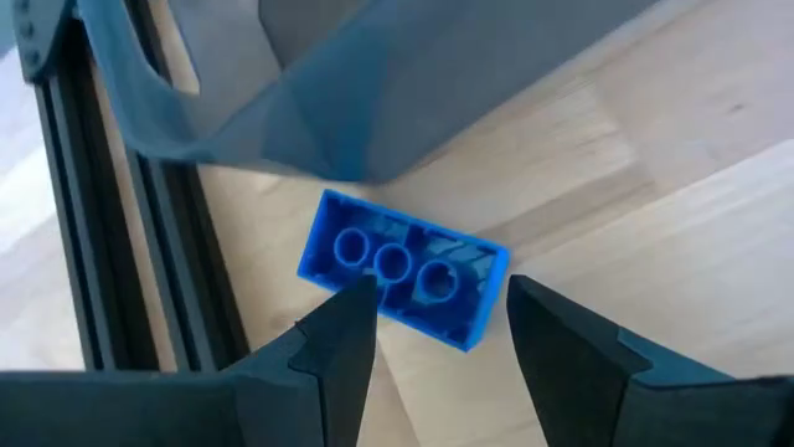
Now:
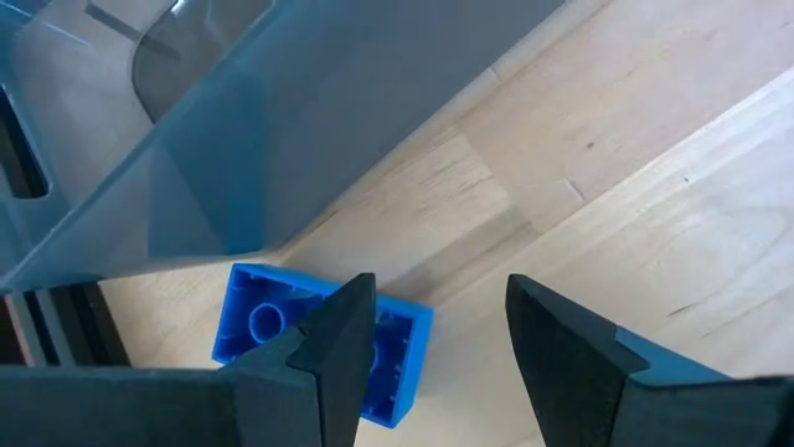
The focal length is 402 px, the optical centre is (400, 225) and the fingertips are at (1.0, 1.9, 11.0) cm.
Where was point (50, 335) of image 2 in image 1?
[161, 214]
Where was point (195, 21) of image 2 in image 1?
out of view
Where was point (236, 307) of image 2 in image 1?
[323, 229]
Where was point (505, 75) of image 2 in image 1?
[648, 28]
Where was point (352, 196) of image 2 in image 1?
[467, 139]
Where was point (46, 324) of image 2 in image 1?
[158, 200]
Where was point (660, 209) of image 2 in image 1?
out of view
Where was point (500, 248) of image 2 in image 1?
[615, 205]
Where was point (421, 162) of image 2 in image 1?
[542, 111]
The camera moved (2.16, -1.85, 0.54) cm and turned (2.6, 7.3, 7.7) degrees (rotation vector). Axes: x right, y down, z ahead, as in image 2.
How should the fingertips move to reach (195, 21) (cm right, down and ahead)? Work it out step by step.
Match in image 1: out of view, so can't triangulate
Depth: about 19.4 cm
Right of the camera: about -10.0 cm
Down from the camera: about -10.0 cm
Offset = (right, down, depth) - fingertips = (-10.0, -10.0, 19.4) - (1.0, 1.9, 11.0) = (-11.0, -11.9, 8.4) cm
Would the fingertips close on that exact spot? no
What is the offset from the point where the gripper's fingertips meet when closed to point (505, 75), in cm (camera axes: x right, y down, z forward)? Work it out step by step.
Match in image 1: (648, 28)
Lens distortion: small
With the camera's turn undone = (648, 28) rotated by (-2.6, -7.3, -7.7) degrees = (554, 36)
Disparity in x = 554 - 505 = 49 px
Pixels from centre = 554 - 400 = 154 px
Depth = (focal length * move right - pixels from centre * move ahead) / disparity = (402 * 2.16 - 154 * 0.54) / 49 = (868.32 - 83.16) / 49 = 785.16 / 49 = 16.0 cm
Right of the camera = (x - centre x) * depth / focal length = (505 - 400) * 16.0 / 402 = 4.2 cm
Down from the camera = (y - centre y) * depth / focal length = (75 - 225) * 16.0 / 402 = -6.0 cm
Offset = (right, down, depth) - fingertips = (4.2, -6.0, 16.0) - (1.0, 1.9, 11.0) = (3.2, -7.9, 5.0) cm
Would the fingertips close on that exact spot? no
